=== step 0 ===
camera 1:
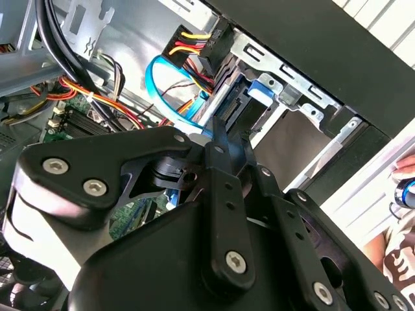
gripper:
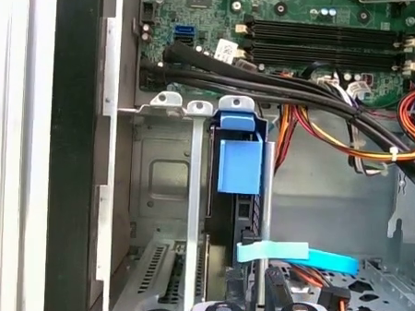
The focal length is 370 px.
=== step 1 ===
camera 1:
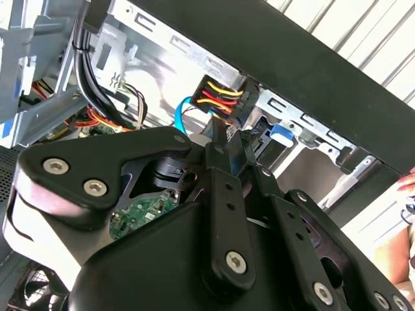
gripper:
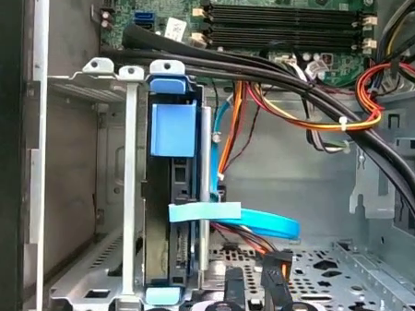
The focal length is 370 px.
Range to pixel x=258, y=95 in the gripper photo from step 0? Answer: Approx. 0.245 m
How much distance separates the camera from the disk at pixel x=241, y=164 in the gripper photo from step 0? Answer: Approx. 0.181 m
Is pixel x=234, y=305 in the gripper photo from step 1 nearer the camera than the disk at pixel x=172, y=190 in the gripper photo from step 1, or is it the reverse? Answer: Pixel x=234, y=305 in the gripper photo from step 1
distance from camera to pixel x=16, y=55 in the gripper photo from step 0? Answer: Approx. 0.331 m
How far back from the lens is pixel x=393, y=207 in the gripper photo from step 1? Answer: Approx. 0.283 m
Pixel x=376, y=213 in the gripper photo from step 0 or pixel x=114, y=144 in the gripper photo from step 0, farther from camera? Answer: Pixel x=376, y=213 in the gripper photo from step 0
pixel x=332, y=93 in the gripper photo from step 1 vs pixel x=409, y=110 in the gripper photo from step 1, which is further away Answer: Pixel x=332, y=93 in the gripper photo from step 1
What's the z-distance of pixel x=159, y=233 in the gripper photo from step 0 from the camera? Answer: Approx. 0.339 m
